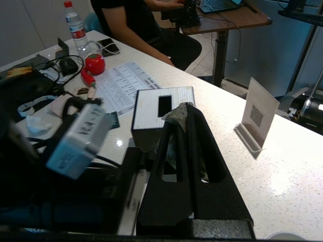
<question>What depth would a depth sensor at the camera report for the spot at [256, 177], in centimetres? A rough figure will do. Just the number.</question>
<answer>50</answer>
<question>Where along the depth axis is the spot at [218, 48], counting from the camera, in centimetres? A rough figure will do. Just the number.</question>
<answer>153</answer>
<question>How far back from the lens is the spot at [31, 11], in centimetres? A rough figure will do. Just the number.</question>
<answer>179</answer>
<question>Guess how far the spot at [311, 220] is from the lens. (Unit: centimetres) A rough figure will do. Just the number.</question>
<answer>42</answer>
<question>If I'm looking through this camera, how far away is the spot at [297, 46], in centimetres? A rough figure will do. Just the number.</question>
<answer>154</answer>
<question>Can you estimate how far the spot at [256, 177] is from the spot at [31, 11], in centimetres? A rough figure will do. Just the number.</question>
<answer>210</answer>
